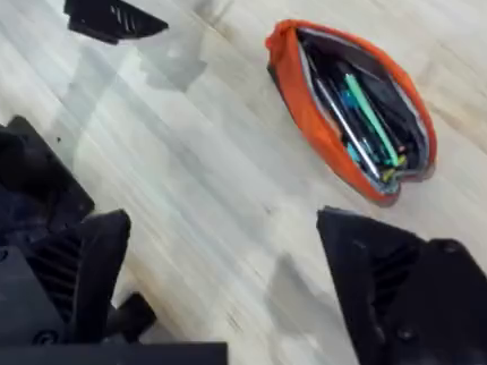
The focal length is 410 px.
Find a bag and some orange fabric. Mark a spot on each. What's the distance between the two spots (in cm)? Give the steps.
Bag: at (356, 105), depth ≈ 44.6 cm
Orange fabric: at (285, 61), depth ≈ 45.8 cm
Difference in the image plane ≈ 9.0 cm
Depth difference = 45.8 - 44.6 = 1.2 cm
Distance = √(difference in the image plane² + depth difference²) = √(9.0² + 1.2²) = 9.1 cm
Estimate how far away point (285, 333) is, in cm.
48.5
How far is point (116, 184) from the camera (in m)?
0.577
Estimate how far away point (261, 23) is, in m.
0.541
